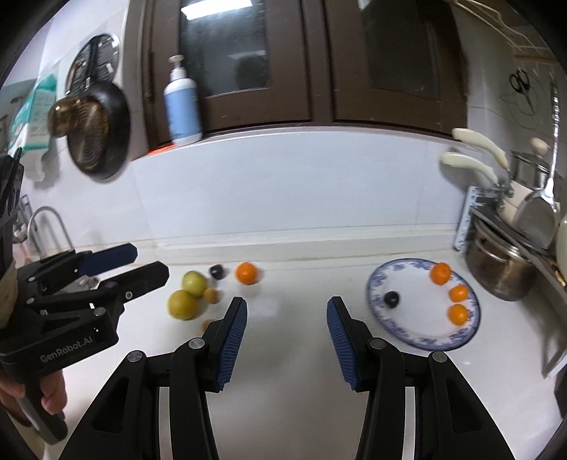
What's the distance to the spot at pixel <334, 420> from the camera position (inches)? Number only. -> 6.7
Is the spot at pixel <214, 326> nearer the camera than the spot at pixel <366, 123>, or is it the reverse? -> spot at pixel <214, 326>
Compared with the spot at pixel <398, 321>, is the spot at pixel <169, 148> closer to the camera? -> nope
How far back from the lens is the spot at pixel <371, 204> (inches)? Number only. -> 15.1
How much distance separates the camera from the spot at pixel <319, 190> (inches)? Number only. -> 14.6
